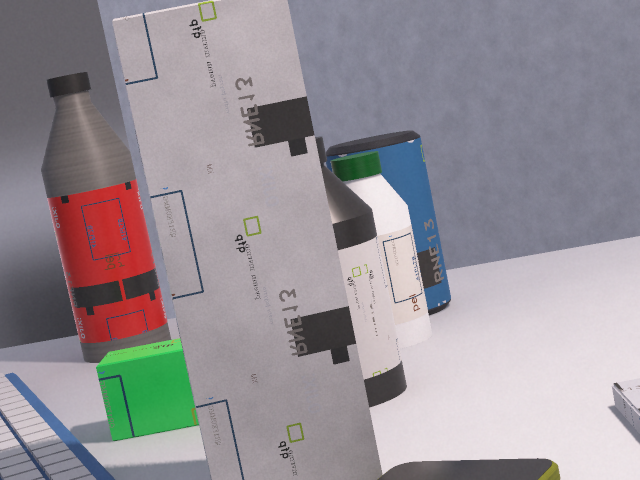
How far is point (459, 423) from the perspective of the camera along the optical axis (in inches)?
24.12

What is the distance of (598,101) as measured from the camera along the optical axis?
4314 mm

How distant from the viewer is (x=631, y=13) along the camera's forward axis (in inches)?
163.66

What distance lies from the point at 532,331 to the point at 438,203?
4135 millimetres

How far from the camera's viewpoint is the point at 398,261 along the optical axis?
792 mm

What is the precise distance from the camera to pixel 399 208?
79.5 cm

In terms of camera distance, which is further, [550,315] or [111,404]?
[550,315]

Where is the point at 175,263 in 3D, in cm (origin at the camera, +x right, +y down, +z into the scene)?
(-5.7, 0.9, 51.6)

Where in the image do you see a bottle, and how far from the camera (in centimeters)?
(100, 227), 93.2 centimeters

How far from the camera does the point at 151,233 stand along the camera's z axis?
6145mm

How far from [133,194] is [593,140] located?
140.95 inches

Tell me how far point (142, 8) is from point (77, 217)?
502.7cm

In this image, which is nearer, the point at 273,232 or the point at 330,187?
the point at 273,232

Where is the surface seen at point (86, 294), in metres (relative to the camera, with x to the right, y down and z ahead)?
(-0.167, 0.039, 0.941)

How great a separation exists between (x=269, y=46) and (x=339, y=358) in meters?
0.127

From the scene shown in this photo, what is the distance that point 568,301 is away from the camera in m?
0.834

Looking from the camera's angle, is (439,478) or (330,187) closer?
(439,478)

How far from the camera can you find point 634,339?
2.307 ft
